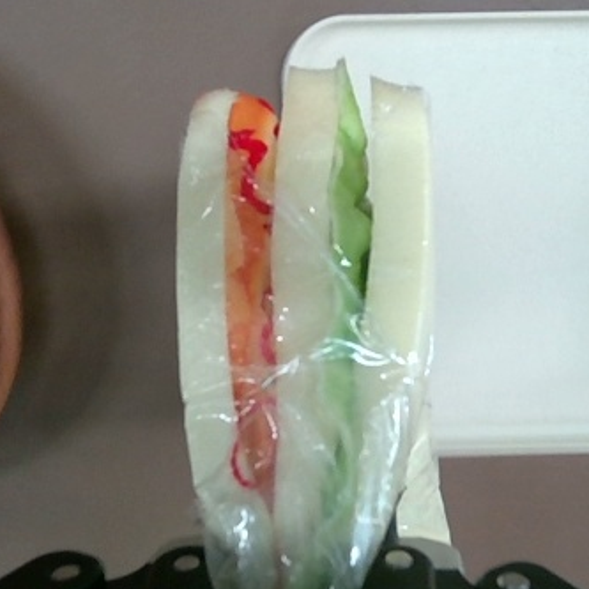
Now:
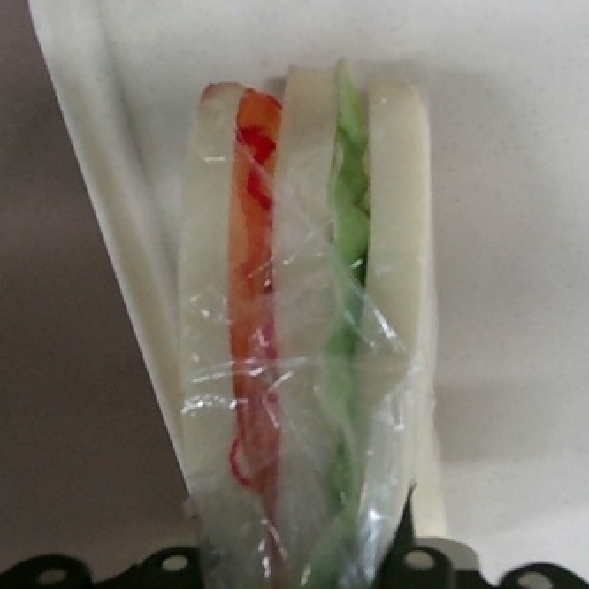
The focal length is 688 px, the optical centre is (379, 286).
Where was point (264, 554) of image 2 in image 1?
moved
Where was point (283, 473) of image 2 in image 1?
moved
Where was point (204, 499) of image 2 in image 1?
moved
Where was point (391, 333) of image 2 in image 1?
moved
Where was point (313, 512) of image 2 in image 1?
moved
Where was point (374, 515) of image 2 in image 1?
moved
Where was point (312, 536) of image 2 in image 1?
moved
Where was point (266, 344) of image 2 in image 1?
moved
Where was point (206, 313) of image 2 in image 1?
moved
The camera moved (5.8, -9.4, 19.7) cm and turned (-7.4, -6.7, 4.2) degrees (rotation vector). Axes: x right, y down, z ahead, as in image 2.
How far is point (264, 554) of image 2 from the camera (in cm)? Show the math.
In image 1: it moved, so can't triangulate
Depth ≈ 11.2 cm
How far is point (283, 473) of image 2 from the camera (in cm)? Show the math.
In image 1: it moved, so can't triangulate
Depth ≈ 11.6 cm
